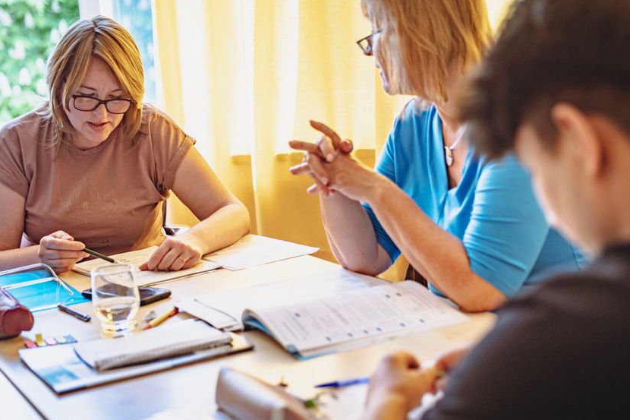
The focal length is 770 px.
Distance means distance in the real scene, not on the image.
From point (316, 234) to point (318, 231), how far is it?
14 mm

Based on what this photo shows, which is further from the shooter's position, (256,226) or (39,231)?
(256,226)

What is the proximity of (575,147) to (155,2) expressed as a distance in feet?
8.00

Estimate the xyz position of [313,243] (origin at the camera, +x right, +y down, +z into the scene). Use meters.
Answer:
(-0.01, 0.13, 2.97)

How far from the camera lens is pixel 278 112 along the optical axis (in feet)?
9.38

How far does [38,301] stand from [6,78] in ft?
6.78

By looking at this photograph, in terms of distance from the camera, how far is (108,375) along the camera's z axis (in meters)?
1.14

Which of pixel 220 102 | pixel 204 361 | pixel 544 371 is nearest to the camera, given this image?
pixel 544 371

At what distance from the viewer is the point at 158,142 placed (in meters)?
2.21

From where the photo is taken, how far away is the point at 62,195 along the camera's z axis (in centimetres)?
211

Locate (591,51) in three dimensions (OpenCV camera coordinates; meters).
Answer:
(0.21, -0.12, 0.59)

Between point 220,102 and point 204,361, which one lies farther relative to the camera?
point 220,102

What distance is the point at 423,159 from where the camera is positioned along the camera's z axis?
5.96 feet

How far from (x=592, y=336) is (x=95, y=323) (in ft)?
3.46

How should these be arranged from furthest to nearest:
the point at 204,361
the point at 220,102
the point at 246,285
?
the point at 220,102, the point at 246,285, the point at 204,361

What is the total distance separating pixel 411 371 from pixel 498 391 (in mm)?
337

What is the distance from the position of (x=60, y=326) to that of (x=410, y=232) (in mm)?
670

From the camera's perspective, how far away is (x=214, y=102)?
291cm

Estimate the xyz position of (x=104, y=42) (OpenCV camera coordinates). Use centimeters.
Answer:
(-56, -45, 205)

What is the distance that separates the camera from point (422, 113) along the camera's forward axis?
1841 mm

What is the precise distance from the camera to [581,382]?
0.55m

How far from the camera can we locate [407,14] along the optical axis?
156 centimetres

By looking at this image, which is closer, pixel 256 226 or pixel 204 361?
pixel 204 361
